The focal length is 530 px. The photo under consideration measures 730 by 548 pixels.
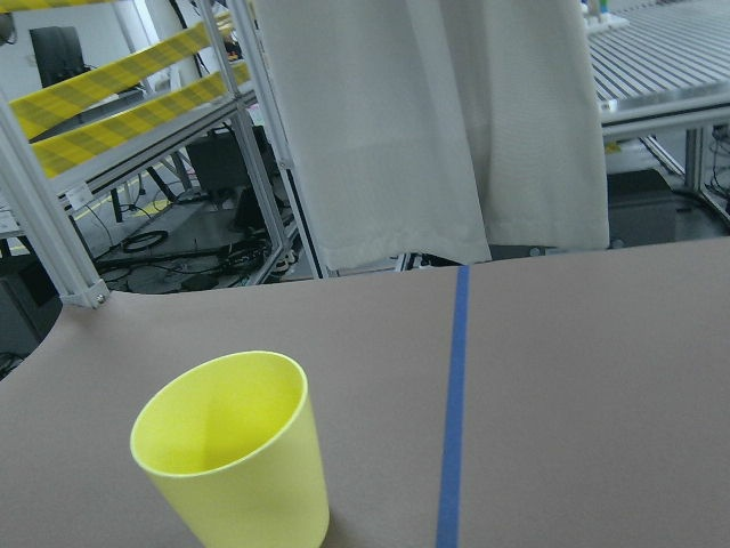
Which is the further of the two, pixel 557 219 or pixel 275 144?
pixel 275 144

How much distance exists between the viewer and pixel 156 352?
1.512 feet

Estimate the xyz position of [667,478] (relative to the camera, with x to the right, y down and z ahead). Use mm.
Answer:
(142, 95, 248)

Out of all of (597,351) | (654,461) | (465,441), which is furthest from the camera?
(597,351)

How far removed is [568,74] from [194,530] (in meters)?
0.860

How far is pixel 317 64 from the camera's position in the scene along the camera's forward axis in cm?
94.6

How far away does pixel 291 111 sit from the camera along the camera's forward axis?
97.9 cm

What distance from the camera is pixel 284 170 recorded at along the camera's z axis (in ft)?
3.573

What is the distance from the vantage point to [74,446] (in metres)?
0.376

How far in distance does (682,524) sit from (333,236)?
90.0cm

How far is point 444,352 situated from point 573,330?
0.289 feet

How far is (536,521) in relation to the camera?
24.5 cm

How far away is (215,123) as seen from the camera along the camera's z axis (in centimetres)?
203.0

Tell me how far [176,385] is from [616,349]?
261 millimetres

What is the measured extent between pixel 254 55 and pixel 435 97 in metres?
0.356

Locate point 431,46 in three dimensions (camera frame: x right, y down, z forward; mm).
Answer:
(108, -373, 859)

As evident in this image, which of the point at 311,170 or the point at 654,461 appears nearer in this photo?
the point at 654,461

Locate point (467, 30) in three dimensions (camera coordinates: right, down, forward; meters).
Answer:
(0.170, -0.409, 0.881)

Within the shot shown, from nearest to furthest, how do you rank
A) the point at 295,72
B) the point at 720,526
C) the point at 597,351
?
the point at 720,526 < the point at 597,351 < the point at 295,72

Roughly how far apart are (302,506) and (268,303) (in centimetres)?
28.1

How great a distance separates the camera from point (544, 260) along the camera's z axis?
44.9 centimetres

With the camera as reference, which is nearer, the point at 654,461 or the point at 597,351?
the point at 654,461

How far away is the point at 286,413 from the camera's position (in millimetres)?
261
